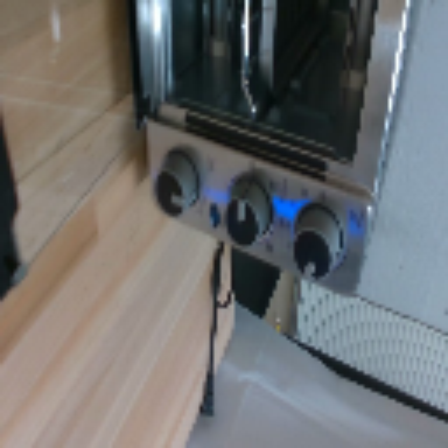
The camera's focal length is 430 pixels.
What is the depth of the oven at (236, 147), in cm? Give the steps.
Physical size ≈ 19.7 cm
Endpoints: (148, 147), (386, 147)
Size in the image = 386 - 148 = 238 px
Depth = focal length * physical size / size in the image = 430 * 19.7 / 238 = 35.6 cm
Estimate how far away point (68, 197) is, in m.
0.332
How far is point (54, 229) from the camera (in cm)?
32.5
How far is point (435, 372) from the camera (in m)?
1.299
